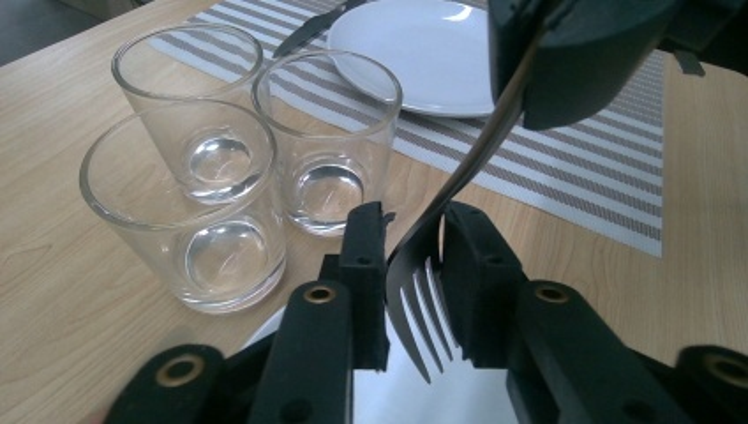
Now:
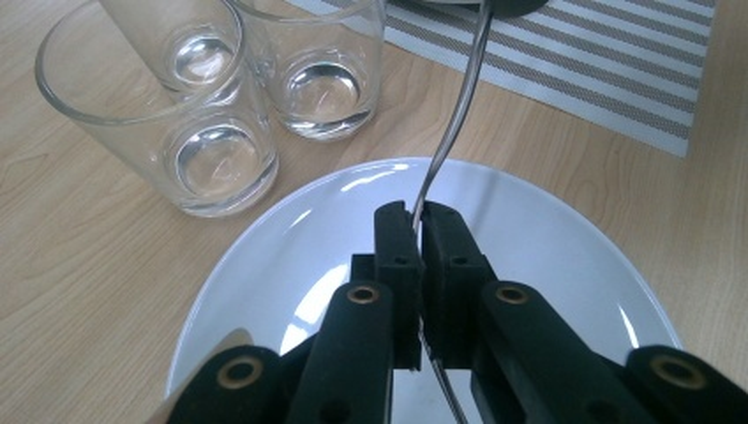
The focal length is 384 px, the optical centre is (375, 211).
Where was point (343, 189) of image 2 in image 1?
hidden
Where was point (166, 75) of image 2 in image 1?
[181, 170]
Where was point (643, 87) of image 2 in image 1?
[615, 193]
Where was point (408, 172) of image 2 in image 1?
hidden
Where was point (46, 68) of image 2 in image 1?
[90, 174]
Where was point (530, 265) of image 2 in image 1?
hidden
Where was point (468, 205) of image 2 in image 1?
hidden
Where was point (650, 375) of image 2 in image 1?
on the gripper
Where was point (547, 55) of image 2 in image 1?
[530, 163]
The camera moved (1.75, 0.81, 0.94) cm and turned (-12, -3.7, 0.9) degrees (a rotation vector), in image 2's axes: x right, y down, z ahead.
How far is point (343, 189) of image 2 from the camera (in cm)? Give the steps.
Same point in image 1: hidden, so can't triangulate
Depth: about 18.5 cm
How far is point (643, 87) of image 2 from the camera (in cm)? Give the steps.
Same point in image 1: (615, 193)
Lens distortion: small
Corrected for the turn = (615, 193) rotated by (12, 3.7, -0.9) degrees = (659, 103)
Shift in x = 659 - 643 = 16 px
Pixels from centre = 659 - 375 = 284 px
Depth = (focal length * move right - pixels from centre * move ahead) / shift = (384 * 1.75 - 284 * 0.94) / 16 = (672 - 266.96) / 16 = 405.04 / 16 = 25.3 cm
